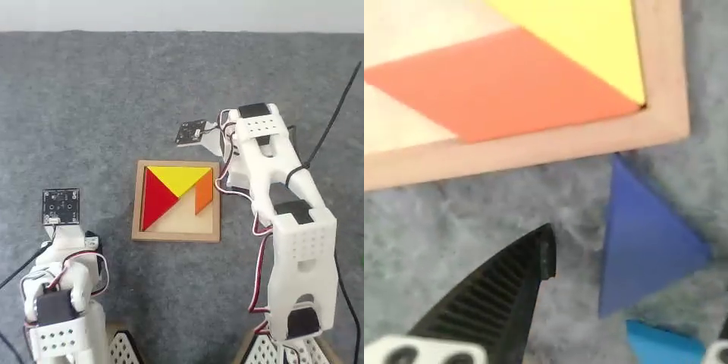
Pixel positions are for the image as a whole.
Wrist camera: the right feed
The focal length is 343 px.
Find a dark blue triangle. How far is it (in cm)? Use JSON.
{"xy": [648, 242], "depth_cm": 11.6}
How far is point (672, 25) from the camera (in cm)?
8.0
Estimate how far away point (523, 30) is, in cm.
8.4
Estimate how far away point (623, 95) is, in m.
0.09
